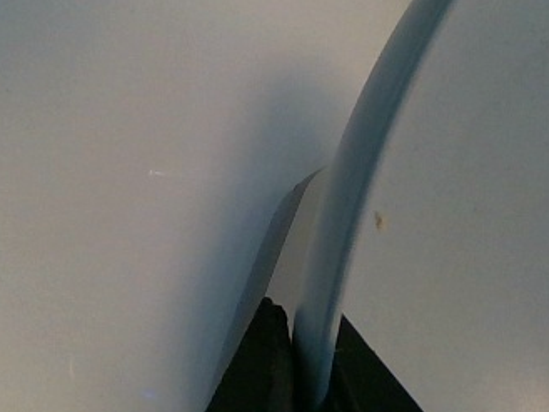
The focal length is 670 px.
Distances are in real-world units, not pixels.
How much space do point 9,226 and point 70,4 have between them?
0.443 feet

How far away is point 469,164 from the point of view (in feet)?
0.41

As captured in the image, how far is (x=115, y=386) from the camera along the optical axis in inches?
16.08

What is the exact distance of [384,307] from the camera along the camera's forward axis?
0.387 ft

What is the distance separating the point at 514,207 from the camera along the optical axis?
0.443ft

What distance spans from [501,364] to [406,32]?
8.2 cm

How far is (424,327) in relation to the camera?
0.12 m

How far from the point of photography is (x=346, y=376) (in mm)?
82

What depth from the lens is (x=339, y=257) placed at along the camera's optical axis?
8.7 cm

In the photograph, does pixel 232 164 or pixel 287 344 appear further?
pixel 232 164

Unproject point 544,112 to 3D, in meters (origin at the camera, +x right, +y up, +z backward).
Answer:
(0.054, 0.019, -0.136)

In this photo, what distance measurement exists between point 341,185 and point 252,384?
0.03 meters

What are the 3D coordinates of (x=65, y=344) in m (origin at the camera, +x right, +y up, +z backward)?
(-0.122, -0.081, -0.384)

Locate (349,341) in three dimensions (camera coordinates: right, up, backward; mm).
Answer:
(10, -18, -88)

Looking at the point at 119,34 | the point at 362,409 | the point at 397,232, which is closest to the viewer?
the point at 362,409

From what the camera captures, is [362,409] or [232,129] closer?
[362,409]

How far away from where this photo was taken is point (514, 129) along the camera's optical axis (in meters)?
0.13

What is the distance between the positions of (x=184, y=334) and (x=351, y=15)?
0.30 meters

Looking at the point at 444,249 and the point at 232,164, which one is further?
the point at 232,164

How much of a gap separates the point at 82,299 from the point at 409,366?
301 millimetres

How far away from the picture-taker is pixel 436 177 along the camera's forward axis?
12.0cm

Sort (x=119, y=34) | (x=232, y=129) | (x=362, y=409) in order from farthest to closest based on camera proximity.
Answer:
(x=232, y=129), (x=119, y=34), (x=362, y=409)

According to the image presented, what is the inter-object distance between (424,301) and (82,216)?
0.988 ft
